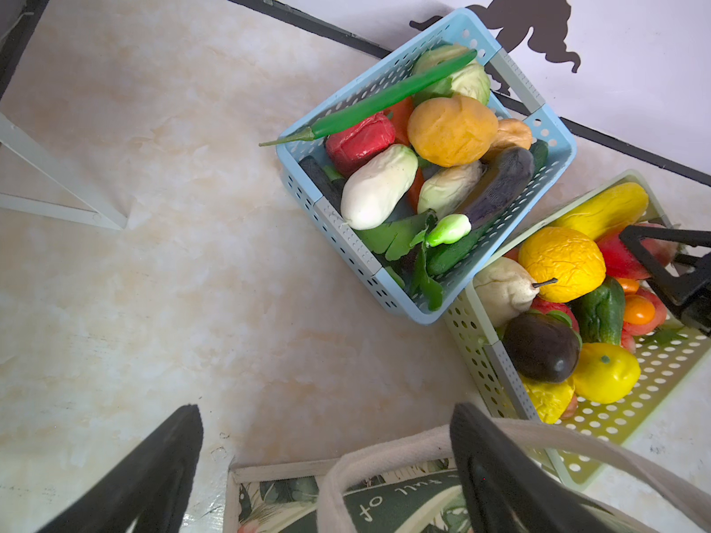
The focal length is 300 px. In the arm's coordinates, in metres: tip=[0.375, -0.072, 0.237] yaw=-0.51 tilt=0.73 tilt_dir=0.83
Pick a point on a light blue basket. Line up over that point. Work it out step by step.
Light blue basket: at (459, 28)
Spot straight below the gripper: (277, 359)
Error right in the picture ≈ 0.198 m
Error up in the picture ≈ 0.354 m
Picture right, in the arm's axes = (cos(yaw), sin(yaw)) = (cos(-0.51), sin(-0.51)) = (0.873, -0.488)
Picture up, in the arm's axes = (-sin(yaw), cos(yaw)) = (0.488, 0.873)
Move = error right · picture right + error up · picture up = 0.198 · (0.873, -0.488) + 0.354 · (0.488, 0.873) = (0.346, 0.212) m
New position = tip + move = (0.375, -0.072) + (0.346, 0.212) = (0.721, 0.140) m
Length of the move = √(0.346² + 0.212²) = 0.406 m
Lined up already (within 0.02 m)? 0.406 ≥ 0.02, so no
